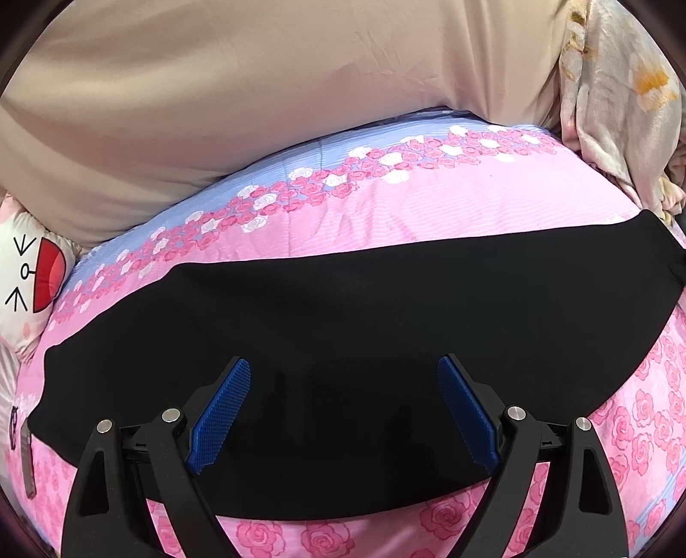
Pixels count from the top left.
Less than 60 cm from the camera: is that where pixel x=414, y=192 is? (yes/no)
yes
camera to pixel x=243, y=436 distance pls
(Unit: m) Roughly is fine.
Depth: 0.13 m.
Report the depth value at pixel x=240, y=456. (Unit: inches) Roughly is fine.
The depth is 5 in.
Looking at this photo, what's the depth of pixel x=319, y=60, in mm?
Somewhere near 263 mm.
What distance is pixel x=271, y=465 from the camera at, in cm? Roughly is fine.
The depth is 12 cm.
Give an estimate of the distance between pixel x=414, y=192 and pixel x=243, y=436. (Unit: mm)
Approximately 290 mm.
